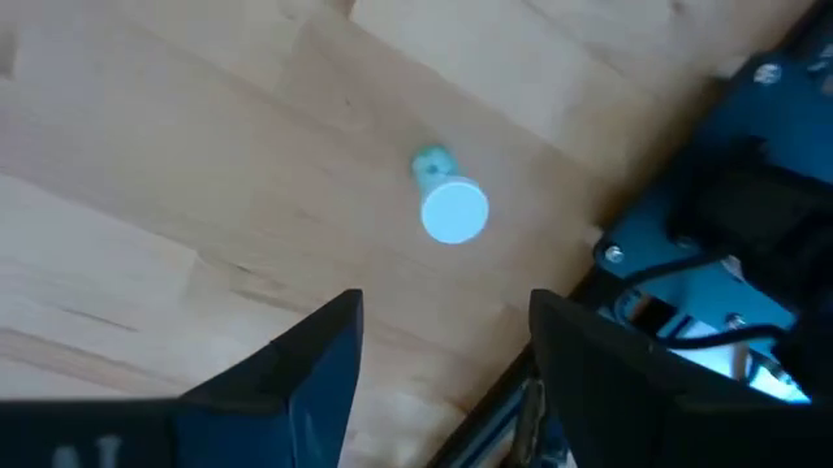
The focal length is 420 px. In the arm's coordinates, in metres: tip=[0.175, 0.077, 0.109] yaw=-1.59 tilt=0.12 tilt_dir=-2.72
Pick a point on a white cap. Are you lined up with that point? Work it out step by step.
White cap: at (456, 202)
Where the gripper would land: (436, 211)
Offset right in the image ≈ 0.008 m
Offset up in the image ≈ 0.003 m
Image right, in the arm's axes = (cos(yaw), sin(yaw)) = (cos(-1.59), sin(-1.59)) = (-0.019, -1.000)
Image up, in the arm's axes = (-sin(yaw), cos(yaw)) = (1.000, -0.019)
Move = offset right × image right + offset up × image up = 0.008 × (-0.019, -1.000) + 0.003 × (1.000, -0.019) = (0.003, -0.008) m
New position = tip + move = (0.175, 0.077) + (0.003, -0.008) = (0.178, 0.069) m
Distance to move = √(0.003² + (-0.008)²) = 0.009 m
Lined up (within 0.02 m)? 0.009 < 0.02, so yes
